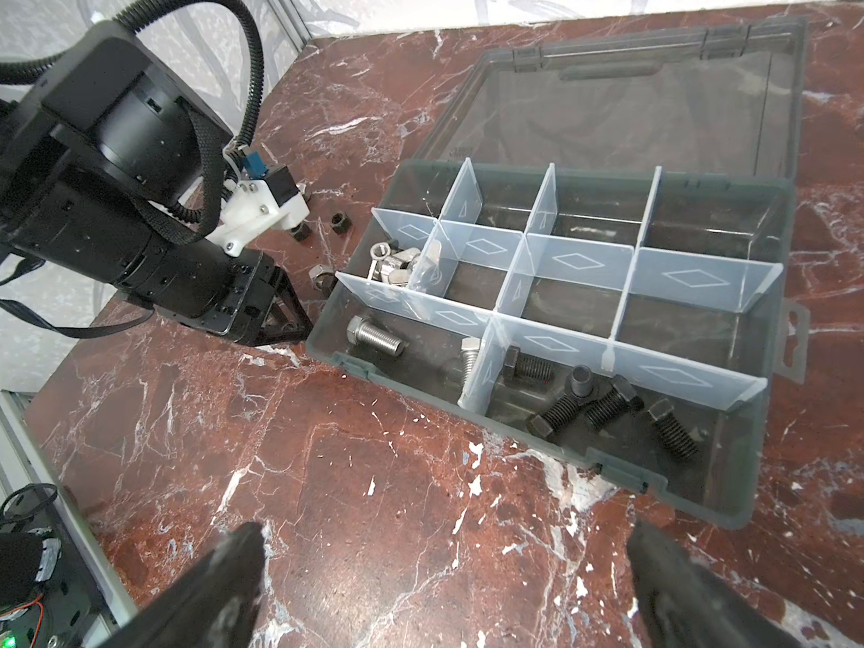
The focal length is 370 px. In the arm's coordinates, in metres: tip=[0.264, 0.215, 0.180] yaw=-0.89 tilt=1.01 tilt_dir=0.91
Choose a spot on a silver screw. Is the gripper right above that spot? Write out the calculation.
Silver screw: at (363, 332)
Going straight down, the gripper lands at: (531, 542)
Offset right in the picture ≈ -0.124 m
Offset up in the picture ≈ 0.154 m
Picture right, in the arm's axes = (cos(yaw), sin(yaw)) = (cos(-0.89), sin(-0.89)) = (0.629, -0.777)
Picture up, in the arm's axes = (-sin(yaw), cos(yaw)) = (0.777, 0.629)
Move = offset right × picture right + offset up × picture up = -0.124 × (0.629, -0.777) + 0.154 × (0.777, 0.629) = (0.042, 0.193) m
Target = tip + move = (0.264, 0.215) + (0.042, 0.193) = (0.306, 0.408) m
Distance to move = √(0.042² + 0.193²) = 0.198 m
Lined up (within 0.02 m)? 0.198 ≥ 0.02, so no
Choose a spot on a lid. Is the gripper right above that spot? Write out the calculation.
Lid: at (686, 101)
Going straight down, the gripper lands at: (531, 542)
Offset right in the picture ≈ 0.181 m
Offset up in the picture ≈ 0.325 m
Picture right, in the arm's axes = (cos(yaw), sin(yaw)) = (cos(-0.89), sin(-0.89)) = (0.629, -0.777)
Picture up, in the arm's axes = (-sin(yaw), cos(yaw)) = (0.777, 0.629)
Move = offset right × picture right + offset up × picture up = 0.181 × (0.629, -0.777) + 0.325 × (0.777, 0.629) = (0.366, 0.064) m
Target = tip + move = (0.264, 0.215) + (0.366, 0.064) = (0.630, 0.279) m
Distance to move = √(0.366² + 0.064²) = 0.372 m
Lined up (within 0.02 m)? 0.372 ≥ 0.02, so no
